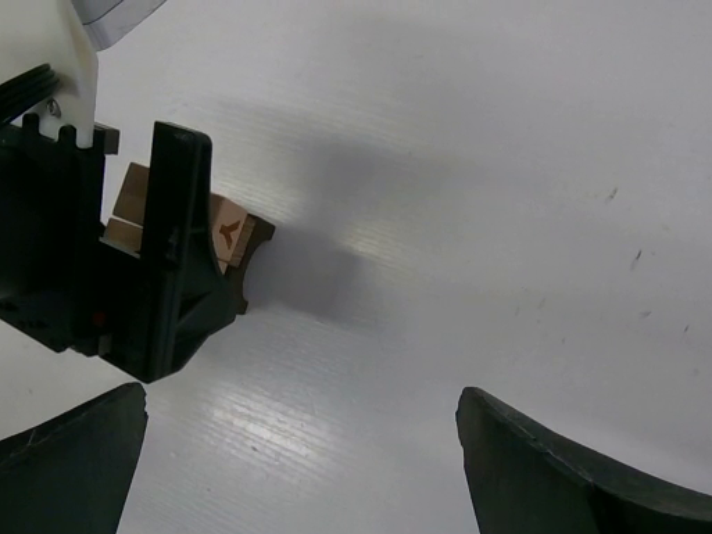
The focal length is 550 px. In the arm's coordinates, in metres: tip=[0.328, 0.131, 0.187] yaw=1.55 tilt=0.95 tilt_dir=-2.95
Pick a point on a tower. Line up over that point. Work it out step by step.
Tower: at (236, 239)
Spot straight below the gripper: (400, 374)
Offset right in the image ≈ -0.081 m
Offset up in the image ≈ 0.074 m
Image right, in the arm's axes = (cos(yaw), sin(yaw)) = (cos(1.55), sin(1.55)) = (0.021, 1.000)
Image up, in the arm's axes = (-sin(yaw), cos(yaw)) = (-1.000, 0.021)
Move = offset right × image right + offset up × image up = -0.081 × (0.021, 1.000) + 0.074 × (-1.000, 0.021) = (-0.076, -0.079) m
Goal = tip + move = (0.328, 0.131) + (-0.076, -0.079) = (0.252, 0.052) m
Distance to move = √((-0.076)² + (-0.079)²) = 0.110 m
Lined up before moving (within 0.02 m)? 0.110 ≥ 0.02, so no
